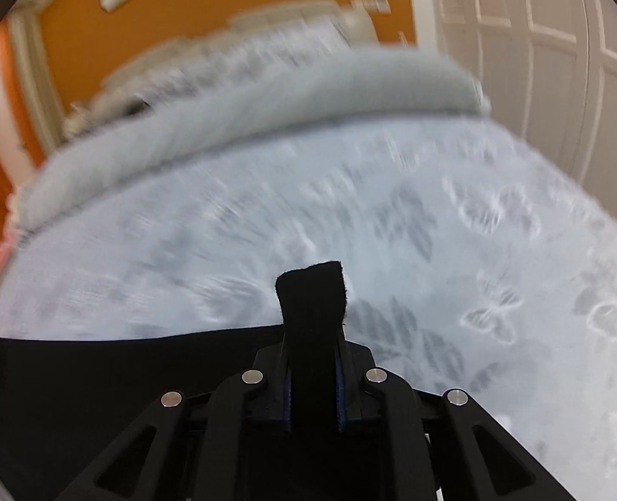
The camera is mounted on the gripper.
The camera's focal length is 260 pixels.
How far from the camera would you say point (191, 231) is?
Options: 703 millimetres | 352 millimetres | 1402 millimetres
352 millimetres
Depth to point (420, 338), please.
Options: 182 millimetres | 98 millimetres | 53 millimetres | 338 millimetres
182 millimetres
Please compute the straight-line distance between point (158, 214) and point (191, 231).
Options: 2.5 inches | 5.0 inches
5.0 inches
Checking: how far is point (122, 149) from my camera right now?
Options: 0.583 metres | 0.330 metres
0.583 metres
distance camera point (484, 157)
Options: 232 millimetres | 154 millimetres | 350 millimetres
350 millimetres
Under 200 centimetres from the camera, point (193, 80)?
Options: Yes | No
Yes
